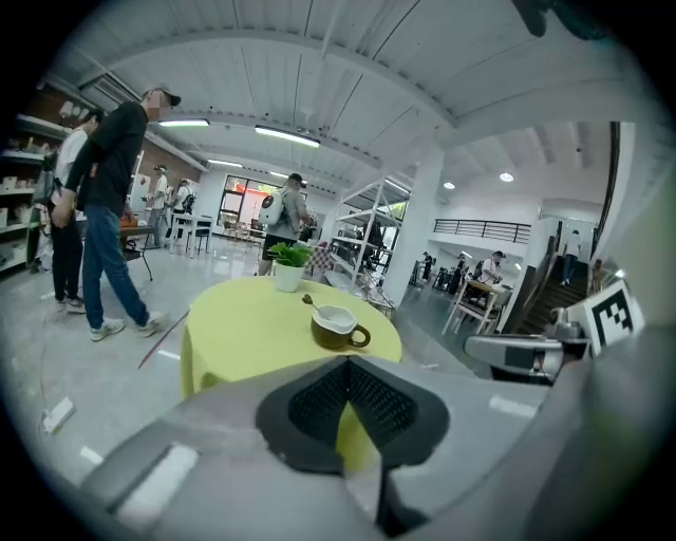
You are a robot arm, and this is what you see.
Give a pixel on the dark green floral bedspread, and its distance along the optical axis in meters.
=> I'd need a view that shows the dark green floral bedspread, and this one doesn't.
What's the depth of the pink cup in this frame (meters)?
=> I don't see the pink cup anywhere in the frame.
